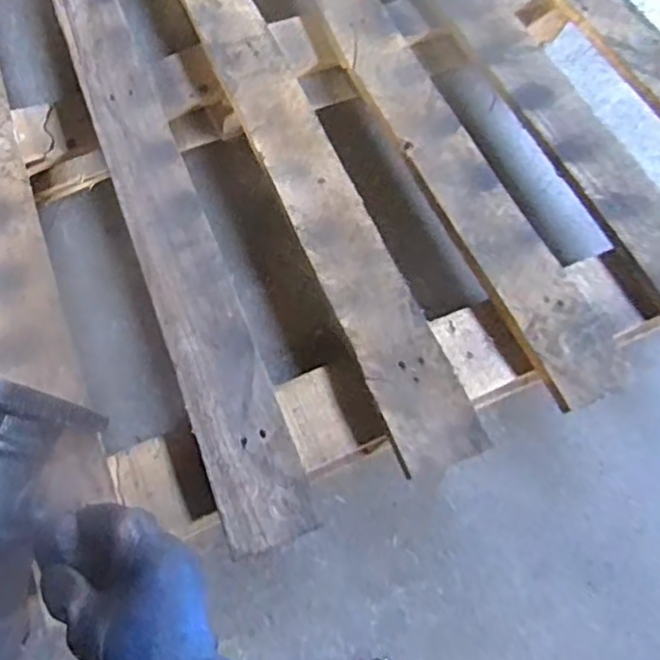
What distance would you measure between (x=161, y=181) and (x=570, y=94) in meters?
0.543

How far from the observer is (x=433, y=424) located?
0.656m

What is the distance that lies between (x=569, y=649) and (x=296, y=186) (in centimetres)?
54.8

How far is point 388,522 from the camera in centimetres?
76.2

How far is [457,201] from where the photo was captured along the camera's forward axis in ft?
2.479

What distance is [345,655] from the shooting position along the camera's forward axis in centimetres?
71.1

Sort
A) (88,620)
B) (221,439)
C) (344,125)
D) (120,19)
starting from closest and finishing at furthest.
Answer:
(88,620) → (221,439) → (120,19) → (344,125)

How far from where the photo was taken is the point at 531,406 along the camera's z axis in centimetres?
82.6

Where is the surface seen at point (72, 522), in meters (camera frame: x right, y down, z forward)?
(-0.184, 0.134, 0.458)

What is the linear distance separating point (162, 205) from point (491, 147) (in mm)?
584

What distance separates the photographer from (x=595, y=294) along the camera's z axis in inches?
30.09

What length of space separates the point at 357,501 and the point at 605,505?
275mm

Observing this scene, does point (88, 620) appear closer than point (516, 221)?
Yes

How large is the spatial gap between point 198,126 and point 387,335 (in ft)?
1.409

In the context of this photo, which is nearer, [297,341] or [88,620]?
[88,620]

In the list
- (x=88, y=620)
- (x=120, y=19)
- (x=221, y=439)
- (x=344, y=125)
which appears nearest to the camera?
(x=88, y=620)

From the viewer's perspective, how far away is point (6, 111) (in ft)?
2.414

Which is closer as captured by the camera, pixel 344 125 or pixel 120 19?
pixel 120 19

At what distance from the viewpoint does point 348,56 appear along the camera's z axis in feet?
2.699

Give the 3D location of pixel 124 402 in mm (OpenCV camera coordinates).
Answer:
(-240, 81, 734)

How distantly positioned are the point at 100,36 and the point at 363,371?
0.565 meters

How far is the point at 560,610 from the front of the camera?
768 millimetres

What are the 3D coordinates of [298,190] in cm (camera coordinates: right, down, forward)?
(-3.9, -16.2, 72.6)
